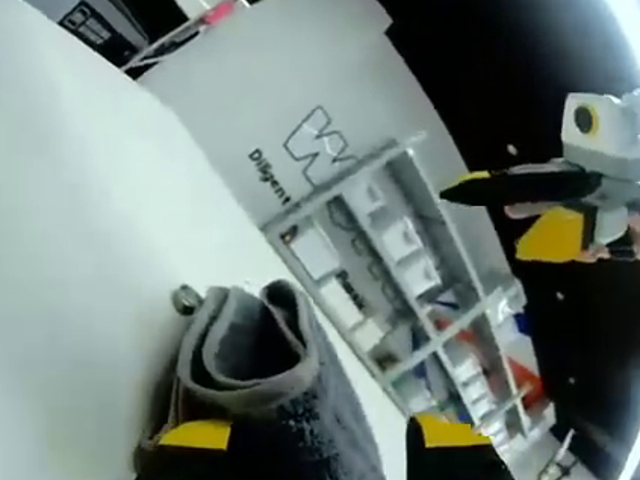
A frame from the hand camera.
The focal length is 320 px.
In the comparison between the white lettered panel at (298, 82) and the surface at (146, 137), the closer to the camera is the surface at (146, 137).
The straight-line distance between the surface at (460, 382) and the surface at (307, 235) is 206 cm.
The camera sees the surface at (307, 235) at a depth of 237 cm.
Looking through the camera, the surface at (241, 84) is about 236 cm away.
The surface at (546, 200) appears at a camera distance of 22 cm.
